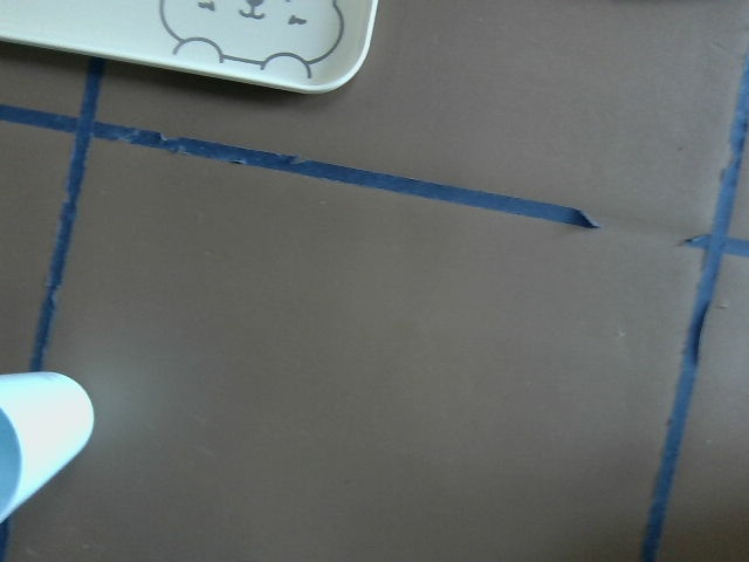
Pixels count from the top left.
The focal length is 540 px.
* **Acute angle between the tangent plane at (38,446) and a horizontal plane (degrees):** 82 degrees
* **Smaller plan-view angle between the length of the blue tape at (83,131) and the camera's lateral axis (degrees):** 78 degrees
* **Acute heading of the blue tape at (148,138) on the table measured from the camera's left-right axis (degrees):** 10 degrees
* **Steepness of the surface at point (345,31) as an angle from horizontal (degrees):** 6 degrees
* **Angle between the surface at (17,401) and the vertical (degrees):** 9 degrees
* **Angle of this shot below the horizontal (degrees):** 89 degrees
